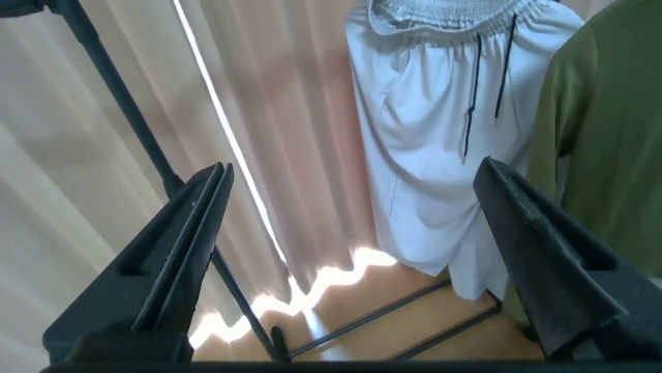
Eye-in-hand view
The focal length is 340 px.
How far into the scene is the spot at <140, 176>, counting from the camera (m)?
0.759 meters
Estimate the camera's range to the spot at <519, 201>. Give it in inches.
4.6 inches
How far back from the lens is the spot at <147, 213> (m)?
0.845 meters
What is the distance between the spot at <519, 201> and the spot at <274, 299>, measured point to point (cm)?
112.8 centimeters
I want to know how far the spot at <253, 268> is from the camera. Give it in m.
1.056 meters
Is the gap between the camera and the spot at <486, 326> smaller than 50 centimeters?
no
